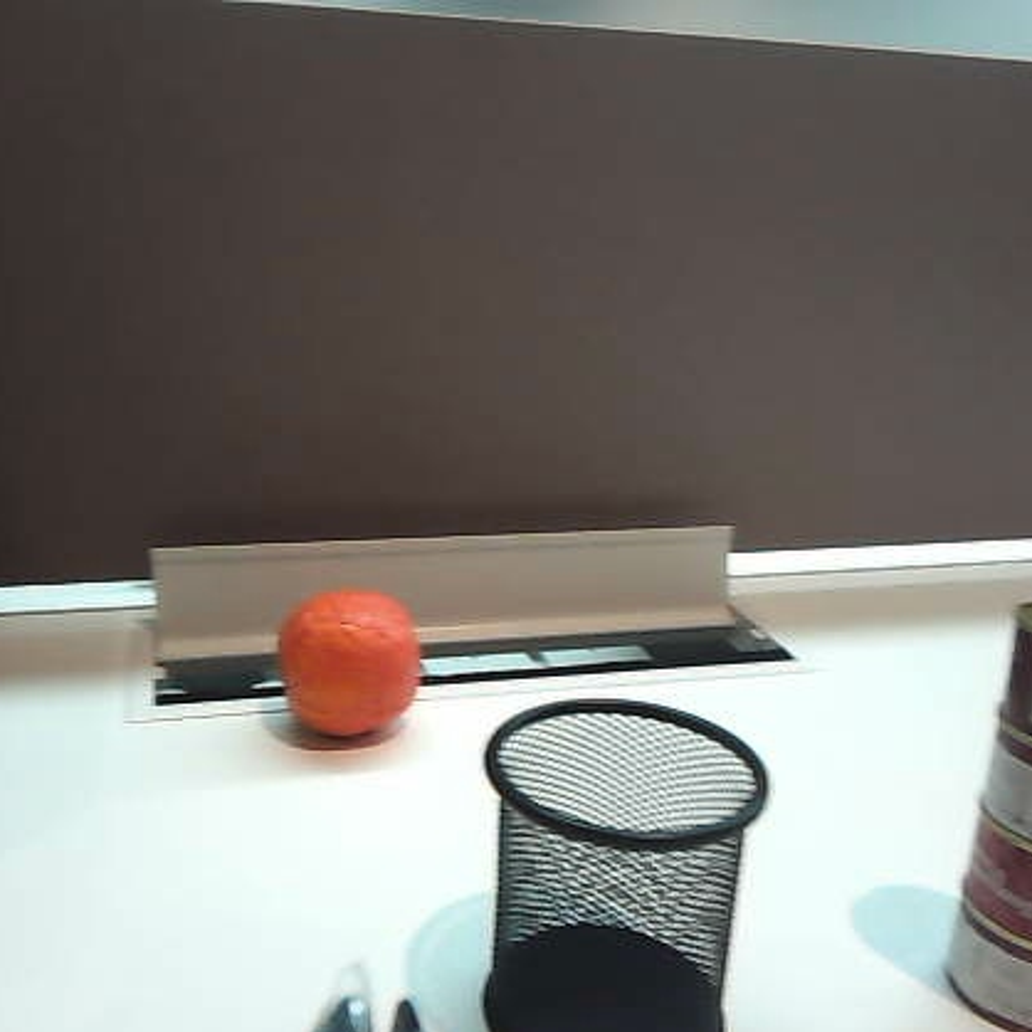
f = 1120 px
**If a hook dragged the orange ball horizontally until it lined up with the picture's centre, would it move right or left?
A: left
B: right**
B

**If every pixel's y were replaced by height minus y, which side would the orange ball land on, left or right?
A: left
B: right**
A

